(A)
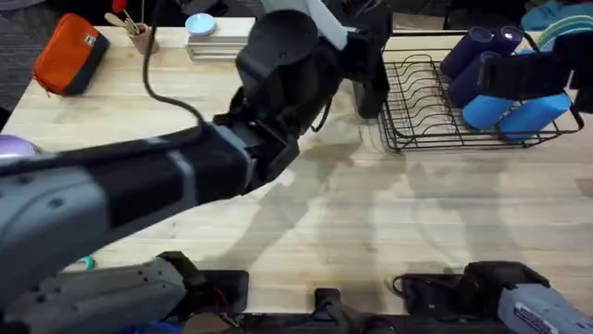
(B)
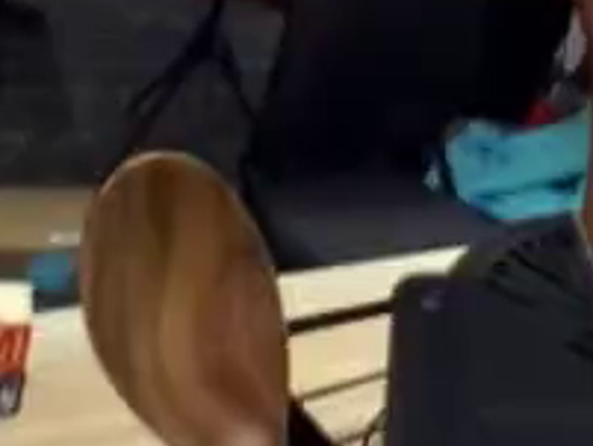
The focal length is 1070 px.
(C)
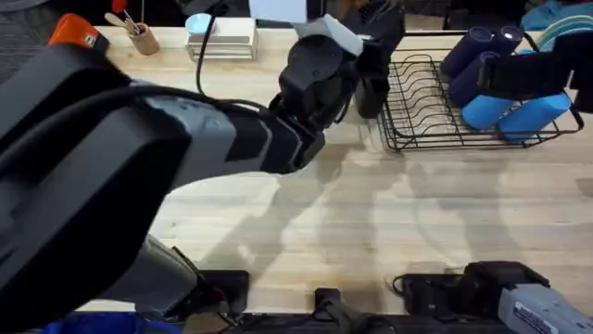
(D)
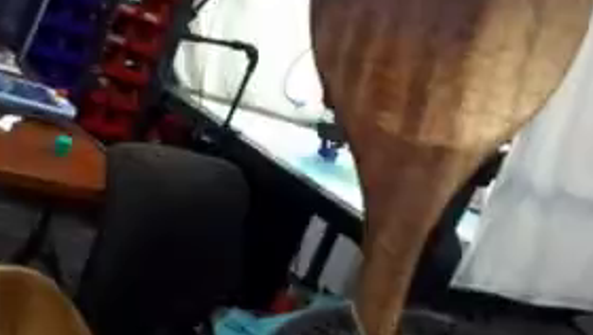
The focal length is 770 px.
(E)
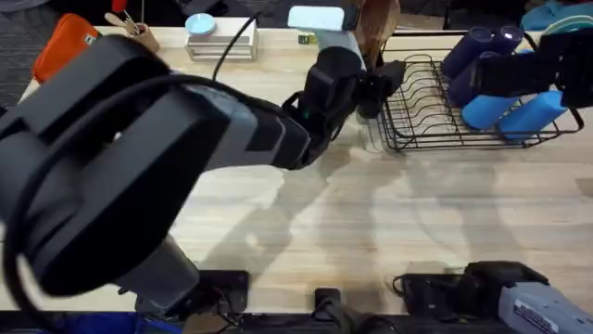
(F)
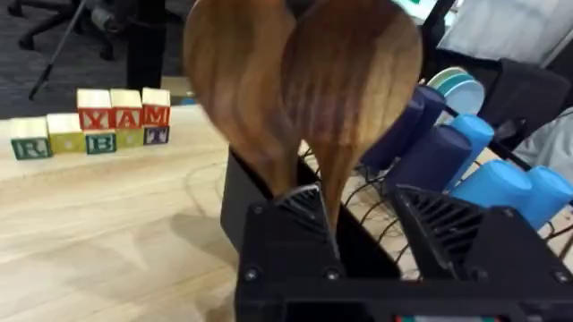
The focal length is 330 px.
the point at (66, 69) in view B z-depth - 2.98 m
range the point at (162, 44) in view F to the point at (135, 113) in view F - 1.26 m
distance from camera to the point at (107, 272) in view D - 1.55 m
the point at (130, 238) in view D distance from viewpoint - 1.53 m
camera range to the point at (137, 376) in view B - 0.32 m
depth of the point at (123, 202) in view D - 1.50 m
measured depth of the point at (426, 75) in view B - 1.71 m
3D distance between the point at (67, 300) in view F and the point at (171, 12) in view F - 3.10 m
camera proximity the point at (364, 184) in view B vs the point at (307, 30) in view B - the point at (307, 30) in view B
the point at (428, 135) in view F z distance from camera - 0.41 m
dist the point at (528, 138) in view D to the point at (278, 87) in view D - 1.22 m
